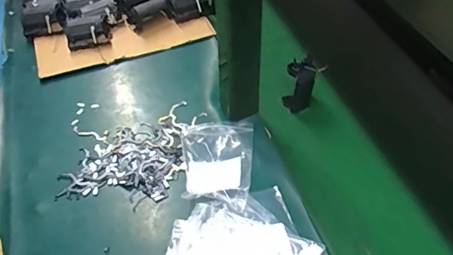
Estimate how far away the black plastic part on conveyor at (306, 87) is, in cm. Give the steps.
Endpoints: (311, 56), (287, 108)
Real size ≈ 8.4 cm
Apparent size = √((311 − 287)² + (108 − 56)²) = 57 px
Focal length ≈ 450 px
Depth = focal length × real size ÷ apparent size = 450 × 8.4 ÷ 57 = 66.3 cm
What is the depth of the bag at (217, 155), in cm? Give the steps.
Endpoints: (215, 122), (215, 193)
Real size ≈ 9.0 cm
Apparent size = 193 − 122 = 71 px
Depth = focal length × real size ÷ apparent size = 450 × 9.0 ÷ 71 = 57.0 cm
